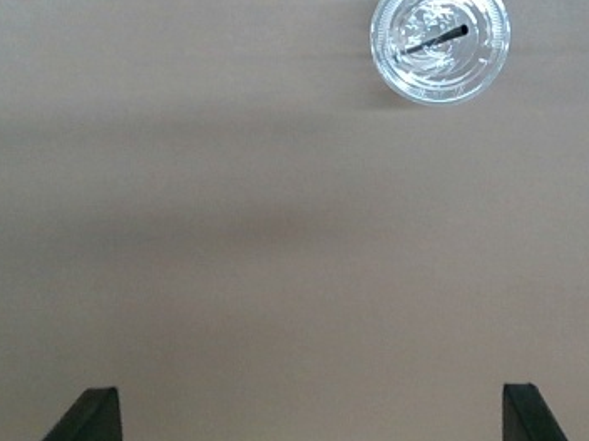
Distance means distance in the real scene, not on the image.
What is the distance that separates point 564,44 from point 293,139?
266 mm

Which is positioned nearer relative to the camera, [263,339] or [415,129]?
[415,129]

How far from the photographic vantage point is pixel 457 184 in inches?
23.94

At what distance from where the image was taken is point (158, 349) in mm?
697

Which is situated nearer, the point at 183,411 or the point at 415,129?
the point at 415,129

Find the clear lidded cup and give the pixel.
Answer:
(439, 35)

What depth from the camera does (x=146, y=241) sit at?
2.176 feet

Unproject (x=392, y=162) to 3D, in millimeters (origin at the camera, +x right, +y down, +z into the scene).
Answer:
(94, -55, 610)

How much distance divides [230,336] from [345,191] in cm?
19.4

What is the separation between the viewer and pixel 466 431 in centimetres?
68.4

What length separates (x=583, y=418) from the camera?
66.5 cm

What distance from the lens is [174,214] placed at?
25.65 inches

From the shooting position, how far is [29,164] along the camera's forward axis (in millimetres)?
654

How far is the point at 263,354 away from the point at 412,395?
6.26 inches

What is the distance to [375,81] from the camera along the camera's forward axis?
589 mm

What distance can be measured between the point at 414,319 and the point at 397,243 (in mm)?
83

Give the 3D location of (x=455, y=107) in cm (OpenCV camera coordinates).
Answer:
(15.1, -10.5, 58.7)

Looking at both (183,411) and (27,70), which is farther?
(183,411)
